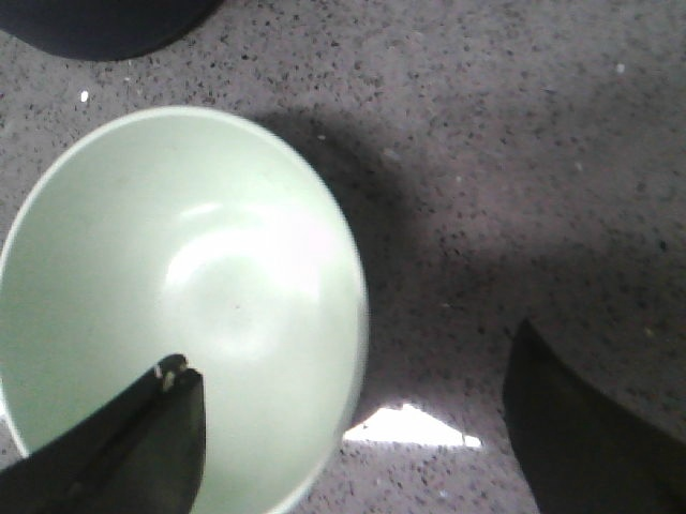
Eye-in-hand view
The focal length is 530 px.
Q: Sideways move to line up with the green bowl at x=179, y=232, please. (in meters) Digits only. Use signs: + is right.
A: -0.071
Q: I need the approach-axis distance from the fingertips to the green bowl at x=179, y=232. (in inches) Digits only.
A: 4.3
